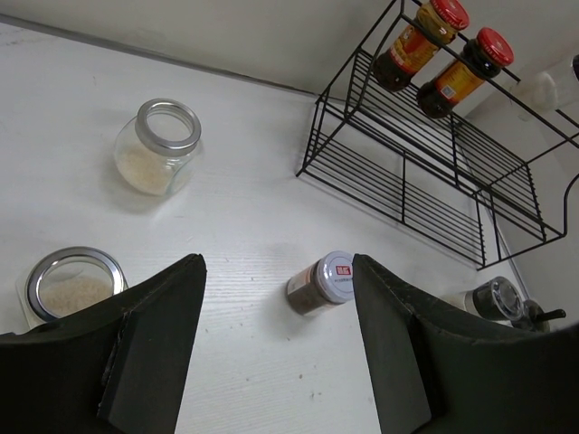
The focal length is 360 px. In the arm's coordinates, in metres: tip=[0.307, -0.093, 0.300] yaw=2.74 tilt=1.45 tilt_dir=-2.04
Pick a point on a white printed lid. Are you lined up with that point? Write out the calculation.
White printed lid: at (335, 271)
Going straight down, the gripper lands at: (162, 364)
Offset right in the picture: about 0.163 m
Offset up in the picture: about 0.101 m
Picture right, in the arm's axes = (cos(yaw), sin(yaw)) = (cos(2.74), sin(2.74)) = (-0.920, 0.391)
Picture up, in the arm's axes = (-sin(yaw), cos(yaw)) = (-0.391, -0.920)
Move = offset right * picture right + offset up * picture up = 0.163 * (-0.920, 0.391) + 0.101 * (-0.391, -0.920) = (-0.189, -0.029) m
Goal = tip + move = (0.307, -0.093) + (-0.189, -0.029) = (0.118, -0.122) m
Length of the move = sqrt((-0.189)^2 + (-0.029)^2) = 0.191 m
Lined up (within 0.02 m)? 0.191 >= 0.02, so no
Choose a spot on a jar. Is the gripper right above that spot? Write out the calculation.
Jar: at (157, 148)
Going straight down, the gripper lands at: (162, 364)
Offset right in the picture: about -0.056 m
Offset up in the picture: about 0.197 m
Picture right, in the arm's axes = (cos(yaw), sin(yaw)) = (cos(2.74), sin(2.74)) = (-0.920, 0.391)
Picture up, in the arm's axes = (-sin(yaw), cos(yaw)) = (-0.391, -0.920)
Move = offset right * picture right + offset up * picture up = -0.056 * (-0.920, 0.391) + 0.197 * (-0.391, -0.920) = (-0.026, -0.203) m
Goal = tip + move = (0.307, -0.093) + (-0.026, -0.203) = (0.281, -0.296) m
Length of the move = sqrt((-0.026)^2 + (-0.203)^2) = 0.205 m
Lined up (within 0.02 m)? 0.205 >= 0.02, so no
